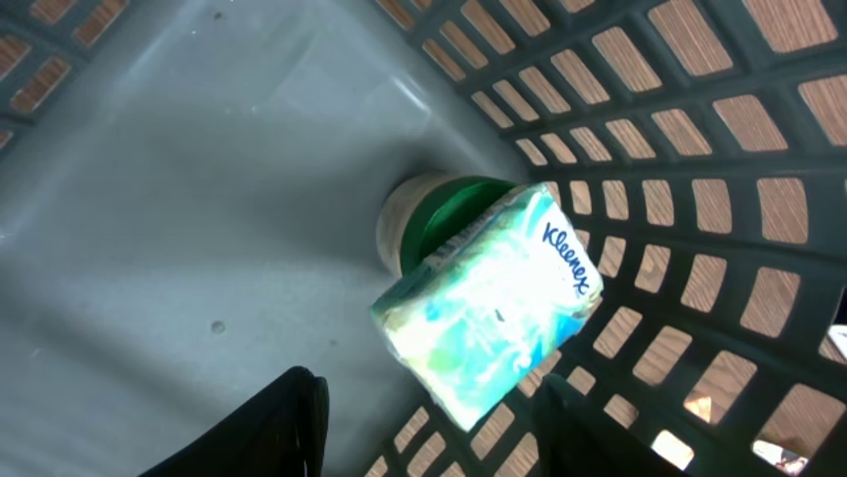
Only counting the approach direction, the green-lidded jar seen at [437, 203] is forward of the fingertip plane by 9cm.
